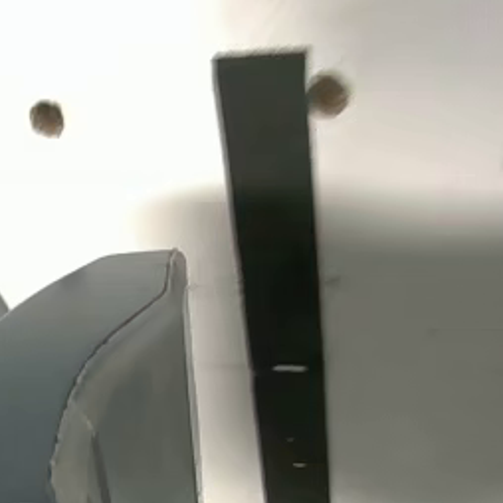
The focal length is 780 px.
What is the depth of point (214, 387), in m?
0.214
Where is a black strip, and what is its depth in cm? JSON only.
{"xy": [258, 86], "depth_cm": 16.5}
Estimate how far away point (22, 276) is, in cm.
20.6
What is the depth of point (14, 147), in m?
0.186
